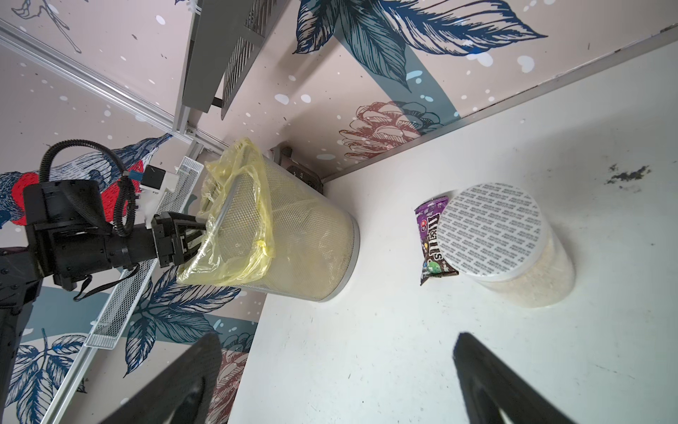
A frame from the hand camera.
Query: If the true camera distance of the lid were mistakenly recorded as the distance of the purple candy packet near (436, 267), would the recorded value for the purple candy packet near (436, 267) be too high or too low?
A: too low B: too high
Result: A: too low
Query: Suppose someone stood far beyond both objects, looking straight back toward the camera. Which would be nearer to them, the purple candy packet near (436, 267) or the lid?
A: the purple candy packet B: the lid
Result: A: the purple candy packet
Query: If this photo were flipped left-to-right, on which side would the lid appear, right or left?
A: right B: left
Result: B: left
